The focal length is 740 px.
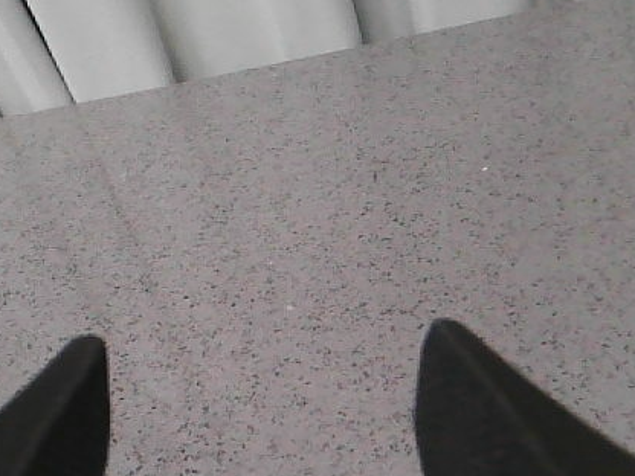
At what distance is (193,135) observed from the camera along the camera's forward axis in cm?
56.3

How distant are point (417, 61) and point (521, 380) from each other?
501 millimetres

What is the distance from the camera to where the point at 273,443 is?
1.107 feet

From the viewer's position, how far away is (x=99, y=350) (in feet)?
0.348

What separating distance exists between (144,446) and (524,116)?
30.5 cm

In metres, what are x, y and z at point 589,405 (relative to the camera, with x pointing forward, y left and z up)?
(0.320, -0.110, -0.067)

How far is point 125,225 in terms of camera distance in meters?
0.490

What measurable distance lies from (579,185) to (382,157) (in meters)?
0.121

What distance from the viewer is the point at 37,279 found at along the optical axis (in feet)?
1.525

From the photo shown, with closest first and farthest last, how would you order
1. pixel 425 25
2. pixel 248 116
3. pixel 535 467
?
1. pixel 535 467
2. pixel 248 116
3. pixel 425 25

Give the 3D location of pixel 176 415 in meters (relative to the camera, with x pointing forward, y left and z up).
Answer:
(0.361, 0.068, -0.084)

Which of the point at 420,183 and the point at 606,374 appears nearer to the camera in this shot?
the point at 606,374

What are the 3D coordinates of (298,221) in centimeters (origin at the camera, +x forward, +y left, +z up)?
(45.3, 1.2, 1.0)

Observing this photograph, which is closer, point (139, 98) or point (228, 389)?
point (228, 389)

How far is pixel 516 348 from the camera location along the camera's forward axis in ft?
1.145

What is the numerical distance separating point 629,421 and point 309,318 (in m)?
0.152

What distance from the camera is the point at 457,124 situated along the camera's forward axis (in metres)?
0.495

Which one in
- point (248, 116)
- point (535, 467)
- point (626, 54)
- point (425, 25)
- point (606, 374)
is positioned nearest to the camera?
point (535, 467)

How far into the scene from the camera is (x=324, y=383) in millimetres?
357

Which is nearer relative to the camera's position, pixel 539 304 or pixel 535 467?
pixel 535 467

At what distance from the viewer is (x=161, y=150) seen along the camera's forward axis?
555 mm

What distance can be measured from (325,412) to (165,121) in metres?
0.326

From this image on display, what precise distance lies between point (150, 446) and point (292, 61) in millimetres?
369
